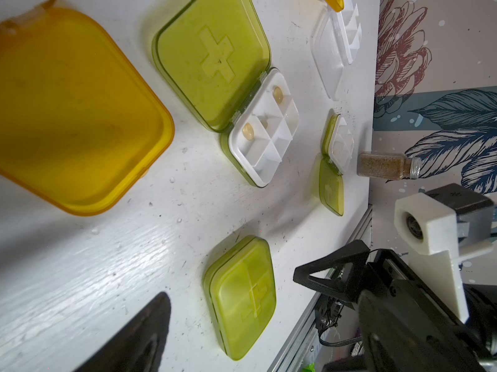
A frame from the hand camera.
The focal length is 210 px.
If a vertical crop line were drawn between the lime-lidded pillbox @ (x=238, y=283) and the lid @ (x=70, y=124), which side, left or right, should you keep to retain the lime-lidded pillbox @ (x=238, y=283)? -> Right
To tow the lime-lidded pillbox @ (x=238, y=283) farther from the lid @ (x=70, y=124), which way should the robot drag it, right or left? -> Right
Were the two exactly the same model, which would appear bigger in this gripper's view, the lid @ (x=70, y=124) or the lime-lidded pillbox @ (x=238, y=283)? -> The lid
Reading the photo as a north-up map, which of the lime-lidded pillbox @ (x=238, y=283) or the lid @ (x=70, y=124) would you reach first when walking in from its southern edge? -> The lime-lidded pillbox
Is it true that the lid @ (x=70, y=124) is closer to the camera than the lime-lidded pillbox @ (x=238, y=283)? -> Yes
